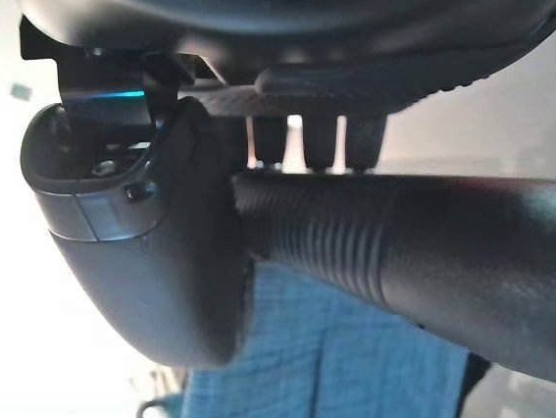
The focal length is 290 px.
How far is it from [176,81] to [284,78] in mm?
26

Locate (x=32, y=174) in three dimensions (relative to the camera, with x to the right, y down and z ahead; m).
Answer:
(-0.049, -0.007, 0.059)

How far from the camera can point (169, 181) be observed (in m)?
0.064

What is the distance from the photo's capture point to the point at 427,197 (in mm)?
70

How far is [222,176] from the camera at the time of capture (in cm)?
8.1

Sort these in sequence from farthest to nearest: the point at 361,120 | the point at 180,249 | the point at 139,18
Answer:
1. the point at 361,120
2. the point at 180,249
3. the point at 139,18

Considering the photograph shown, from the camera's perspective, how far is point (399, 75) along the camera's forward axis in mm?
64

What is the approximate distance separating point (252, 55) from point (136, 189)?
1.37 inches

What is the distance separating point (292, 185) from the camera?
0.313 ft

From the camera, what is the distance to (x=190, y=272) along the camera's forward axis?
7.3 cm

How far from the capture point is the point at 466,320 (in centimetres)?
6.0

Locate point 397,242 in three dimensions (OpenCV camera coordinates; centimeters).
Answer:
(2.8, 0.8, 6.9)

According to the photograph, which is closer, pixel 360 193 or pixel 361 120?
pixel 360 193

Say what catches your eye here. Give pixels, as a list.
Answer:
- wheelchair push handle (406, 253)

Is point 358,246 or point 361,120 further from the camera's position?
point 361,120

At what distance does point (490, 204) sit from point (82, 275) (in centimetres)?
9.3

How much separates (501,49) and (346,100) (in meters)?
0.034

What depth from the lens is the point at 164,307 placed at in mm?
74
